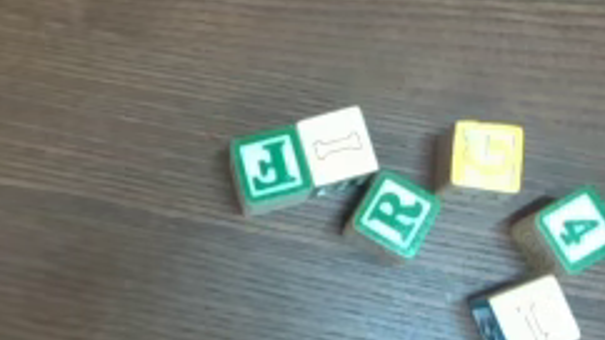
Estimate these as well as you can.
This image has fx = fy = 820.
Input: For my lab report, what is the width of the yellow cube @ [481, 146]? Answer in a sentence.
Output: From the image, the width of the yellow cube @ [481, 146] is estimated at 3.5 cm.
